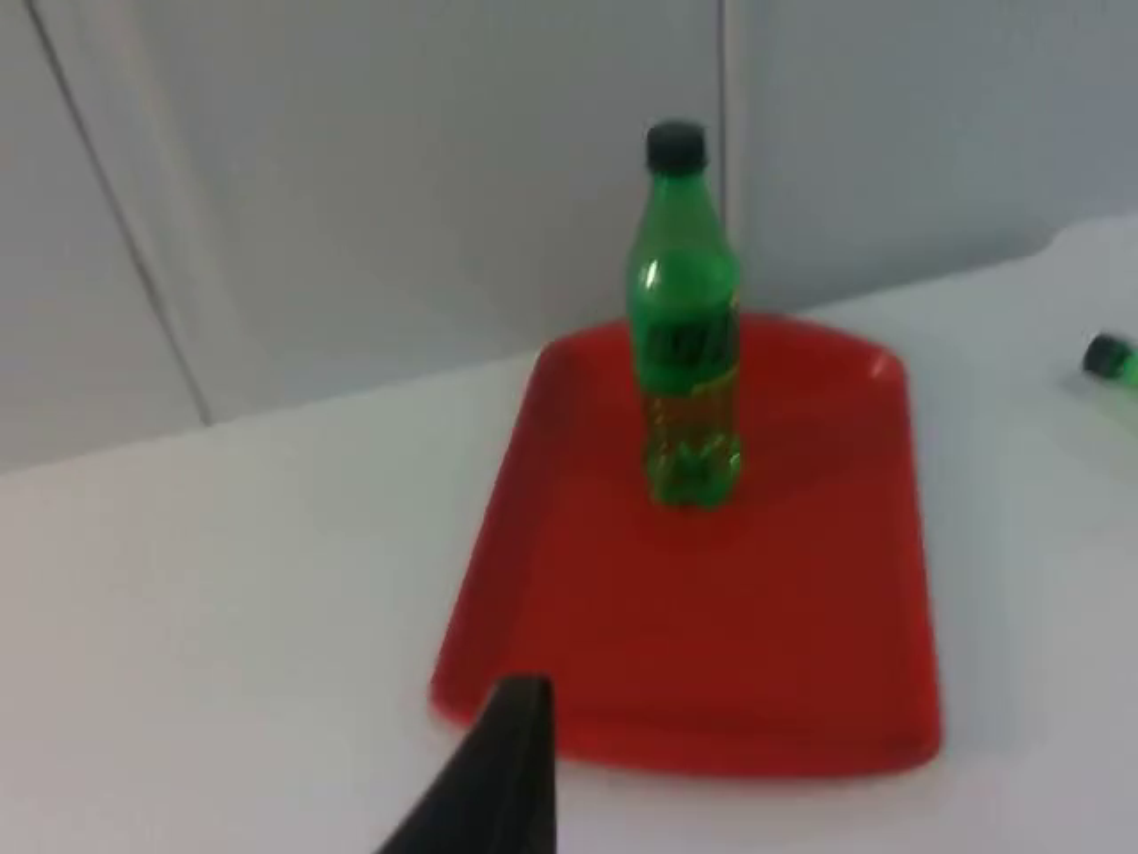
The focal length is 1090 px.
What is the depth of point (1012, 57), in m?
0.79
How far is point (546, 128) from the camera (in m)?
0.71
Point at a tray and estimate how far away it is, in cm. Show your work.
Position in the image: (712, 660)
Edges: (475, 545), (921, 545)
Apparent span = 921 - 475 = 446 px
Real span ≈ 25.4 cm
Depth = focal length * real span / apparent span = 1090 * 25.4 / 446 = 62.1 cm
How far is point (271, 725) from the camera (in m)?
0.57
